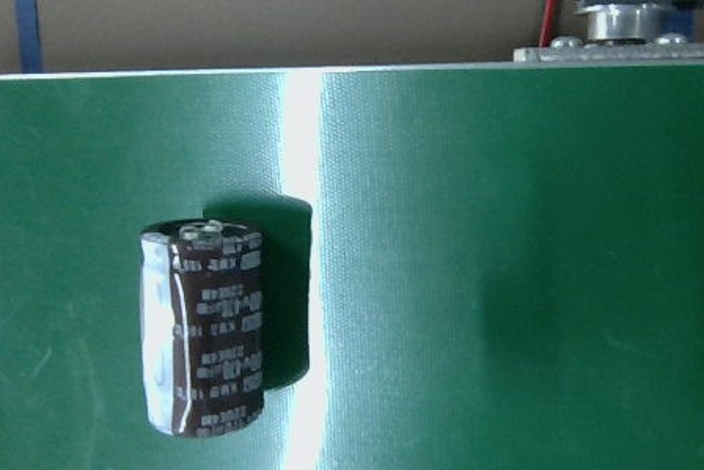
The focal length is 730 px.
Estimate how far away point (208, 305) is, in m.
0.186
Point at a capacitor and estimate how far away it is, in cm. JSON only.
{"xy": [203, 316], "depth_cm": 18.6}
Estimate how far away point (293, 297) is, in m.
0.200
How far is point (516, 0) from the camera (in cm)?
23.7
